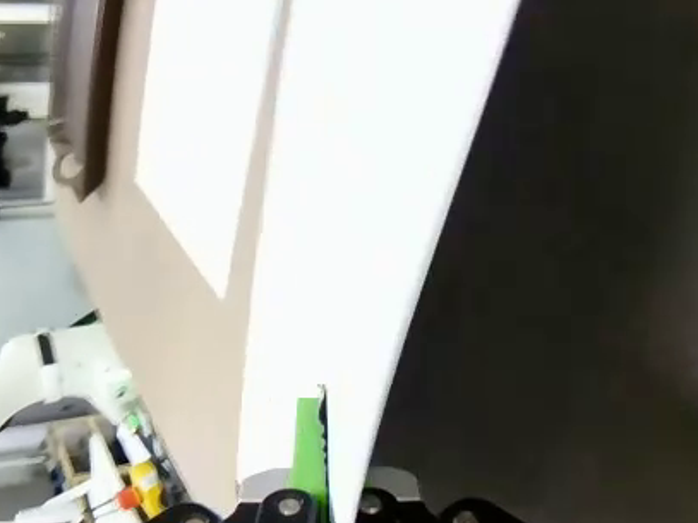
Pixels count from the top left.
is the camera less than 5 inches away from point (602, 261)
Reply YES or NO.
NO
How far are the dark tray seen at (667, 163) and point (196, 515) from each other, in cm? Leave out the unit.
14.4
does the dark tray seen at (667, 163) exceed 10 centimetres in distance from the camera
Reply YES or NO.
YES
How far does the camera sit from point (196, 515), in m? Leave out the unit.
0.100
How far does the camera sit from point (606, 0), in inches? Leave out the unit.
6.4
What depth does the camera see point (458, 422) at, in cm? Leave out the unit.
23.0
